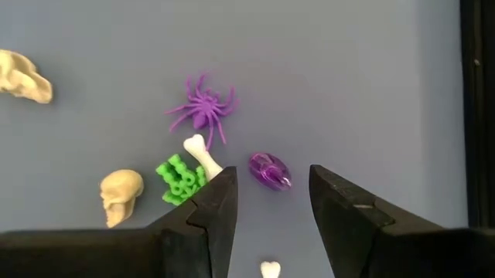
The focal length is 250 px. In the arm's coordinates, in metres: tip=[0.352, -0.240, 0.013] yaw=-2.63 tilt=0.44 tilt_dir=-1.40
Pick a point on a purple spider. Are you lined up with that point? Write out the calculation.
Purple spider: pixel (203, 106)
Going straight down, the gripper lands at: (262, 177)
Offset right in the image ~ -0.029 m
Offset up in the image ~ 0.034 m
Image right, in the arm's axes = (cos(yaw), sin(yaw)) = (cos(-2.63), sin(-2.63)) = (-0.872, -0.490)
Image up, in the arm's axes = (-sin(yaw), cos(yaw)) = (0.490, -0.872)
Move = offset right * image right + offset up * image up = -0.029 * (-0.872, -0.490) + 0.034 * (0.490, -0.872) = (0.042, -0.015) m
Goal = tip + move = (0.352, -0.240) + (0.042, -0.015) = (0.394, -0.255) m
Length of the move = sqrt(0.042**2 + (-0.015)**2) = 0.045 m
Lined up (within 0.02 m)? 0.045 >= 0.02, so no
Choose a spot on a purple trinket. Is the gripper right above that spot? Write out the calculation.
Purple trinket: pixel (269, 170)
Going straight down, the gripper lands at: (262, 177)
Offset right in the image ~ 0.003 m
Offset up in the image ~ 0.004 m
Image right, in the arm's axes = (cos(yaw), sin(yaw)) = (cos(-2.63), sin(-2.63)) = (-0.872, -0.490)
Image up, in the arm's axes = (-sin(yaw), cos(yaw)) = (0.490, -0.872)
Move = offset right * image right + offset up * image up = 0.003 * (-0.872, -0.490) + 0.004 * (0.490, -0.872) = (-0.001, -0.005) m
Goal = tip + move = (0.352, -0.240) + (-0.001, -0.005) = (0.351, -0.245) m
Length of the move = sqrt((-0.001)**2 + (-0.005)**2) = 0.005 m
Lined up (within 0.02 m)? 0.005 < 0.02, so yes
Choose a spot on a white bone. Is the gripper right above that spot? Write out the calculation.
White bone: pixel (203, 153)
Going straight down, the gripper lands at: (262, 177)
Offset right in the image ~ -0.029 m
Offset up in the image ~ 0.012 m
Image right, in the arm's axes = (cos(yaw), sin(yaw)) = (cos(-2.63), sin(-2.63)) = (-0.872, -0.490)
Image up, in the arm's axes = (-sin(yaw), cos(yaw)) = (0.490, -0.872)
Move = offset right * image right + offset up * image up = -0.029 * (-0.872, -0.490) + 0.012 * (0.490, -0.872) = (0.031, 0.004) m
Goal = tip + move = (0.352, -0.240) + (0.031, 0.004) = (0.383, -0.236) m
Length of the move = sqrt(0.031**2 + 0.004**2) = 0.031 m
Lined up (within 0.02 m)? 0.031 >= 0.02, so no
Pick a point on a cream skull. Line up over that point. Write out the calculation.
Cream skull: pixel (121, 193)
Going straight down, the gripper lands at: (262, 177)
Offset right in the image ~ -0.062 m
Offset up in the image ~ -0.005 m
Image right, in the arm's axes = (cos(yaw), sin(yaw)) = (cos(-2.63), sin(-2.63)) = (-0.872, -0.490)
Image up, in the arm's axes = (-sin(yaw), cos(yaw)) = (0.490, -0.872)
Move = offset right * image right + offset up * image up = -0.062 * (-0.872, -0.490) + (-0.005) * (0.490, -0.872) = (0.052, 0.035) m
Goal = tip + move = (0.352, -0.240) + (0.052, 0.035) = (0.404, -0.205) m
Length of the move = sqrt(0.052**2 + 0.035**2) = 0.063 m
Lined up before moving (within 0.02 m)? 0.063 >= 0.02, so no
